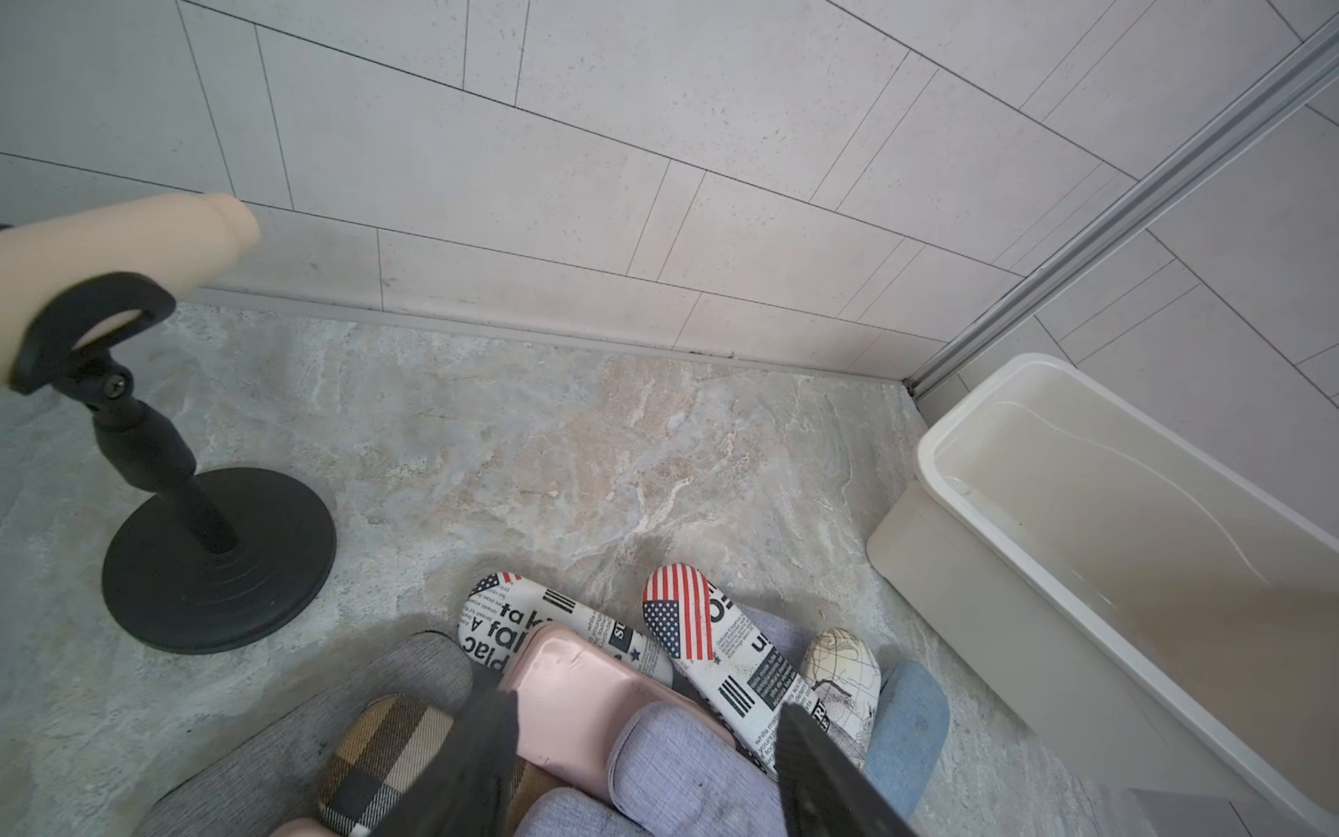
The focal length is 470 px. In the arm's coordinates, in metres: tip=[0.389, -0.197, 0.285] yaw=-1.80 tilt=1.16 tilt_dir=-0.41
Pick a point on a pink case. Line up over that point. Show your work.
Pink case: pixel (579, 692)
Where the gripper would land: (485, 785)
Error right in the picture ~ 0.040 m
Error up in the picture ~ 0.042 m
Picture right, in the arm's axes = (cos(yaw), sin(yaw)) = (cos(-1.80), sin(-1.80)) = (-0.227, -0.974)
Picture up, in the arm's axes = (-sin(yaw), cos(yaw)) = (0.974, -0.227)
Move = error right * picture right + error up * picture up = 0.040 * (-0.227, -0.974) + 0.042 * (0.974, -0.227) = (0.032, -0.048) m
New position = tip + move = (0.389, -0.197) + (0.032, -0.048) = (0.421, -0.245) m
Distance to move = sqrt(0.032**2 + (-0.048)**2) = 0.058 m
Lined up to begin with (within 0.02 m)? 0.058 >= 0.02, so no
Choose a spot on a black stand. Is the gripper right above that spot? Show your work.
Black stand: pixel (220, 556)
Where the gripper would land: (485, 785)
Error right in the picture ~ -0.181 m
Error up in the picture ~ 0.105 m
Picture right, in the arm's axes = (cos(yaw), sin(yaw)) = (cos(-1.80), sin(-1.80)) = (-0.227, -0.974)
Picture up, in the arm's axes = (-sin(yaw), cos(yaw)) = (0.974, -0.227)
Move = error right * picture right + error up * picture up = -0.181 * (-0.227, -0.974) + 0.105 * (0.974, -0.227) = (0.143, 0.152) m
New position = tip + move = (0.389, -0.197) + (0.143, 0.152) = (0.532, -0.045) m
Distance to move = sqrt(0.143**2 + 0.152**2) = 0.209 m
Lined up (within 0.02 m)? 0.209 >= 0.02, so no
